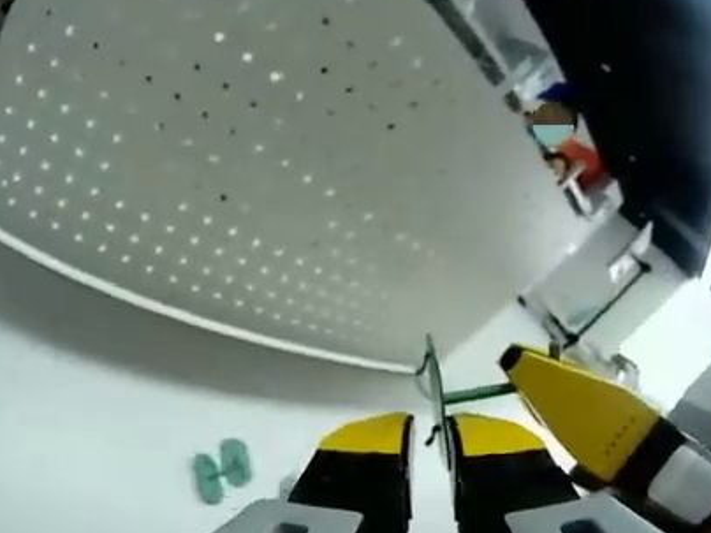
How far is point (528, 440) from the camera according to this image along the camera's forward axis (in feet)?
0.27

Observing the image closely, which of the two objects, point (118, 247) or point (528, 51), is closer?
point (118, 247)

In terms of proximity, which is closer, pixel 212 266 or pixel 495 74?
pixel 212 266

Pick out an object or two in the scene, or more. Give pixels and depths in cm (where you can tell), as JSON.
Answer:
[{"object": "perforated mounting plate", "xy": [247, 141], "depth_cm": 26.4}, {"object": "thin green hook", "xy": [432, 380]}]

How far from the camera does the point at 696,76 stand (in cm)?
159.5

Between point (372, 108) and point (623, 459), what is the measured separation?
0.28 m

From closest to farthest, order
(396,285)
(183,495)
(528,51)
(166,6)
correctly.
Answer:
(166,6) < (183,495) < (396,285) < (528,51)

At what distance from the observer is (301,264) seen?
0.37 m

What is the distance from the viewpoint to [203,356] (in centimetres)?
35.8

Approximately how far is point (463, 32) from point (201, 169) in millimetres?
2719

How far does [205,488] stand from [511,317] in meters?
1.51

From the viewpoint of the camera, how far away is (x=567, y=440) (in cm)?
8.5

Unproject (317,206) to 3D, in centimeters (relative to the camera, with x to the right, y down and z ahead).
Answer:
(-3.4, -5.2, 32.8)

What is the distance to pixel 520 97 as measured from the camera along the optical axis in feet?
8.01

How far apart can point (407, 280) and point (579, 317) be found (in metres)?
2.04

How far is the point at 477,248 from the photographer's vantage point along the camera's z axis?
0.44 m

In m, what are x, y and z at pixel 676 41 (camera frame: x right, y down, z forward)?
(2.154, -1.565, 1.504)

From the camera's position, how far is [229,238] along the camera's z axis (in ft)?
1.05
